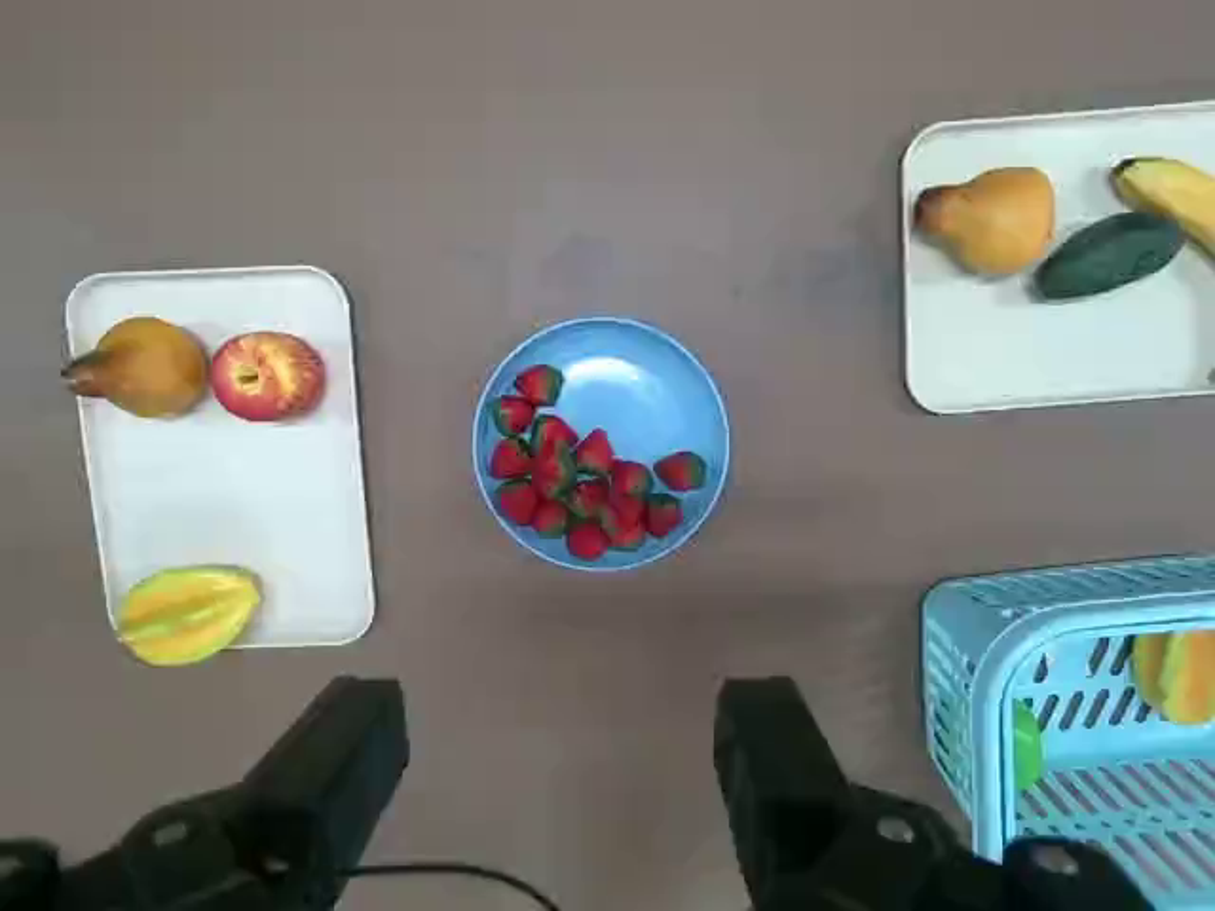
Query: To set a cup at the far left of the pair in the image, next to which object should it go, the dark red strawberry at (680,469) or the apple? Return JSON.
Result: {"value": "the apple"}
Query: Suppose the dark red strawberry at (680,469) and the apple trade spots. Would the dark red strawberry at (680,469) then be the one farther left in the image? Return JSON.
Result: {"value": "yes"}
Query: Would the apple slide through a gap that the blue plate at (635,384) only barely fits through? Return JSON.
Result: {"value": "yes"}
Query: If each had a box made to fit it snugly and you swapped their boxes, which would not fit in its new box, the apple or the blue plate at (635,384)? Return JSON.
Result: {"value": "the blue plate"}
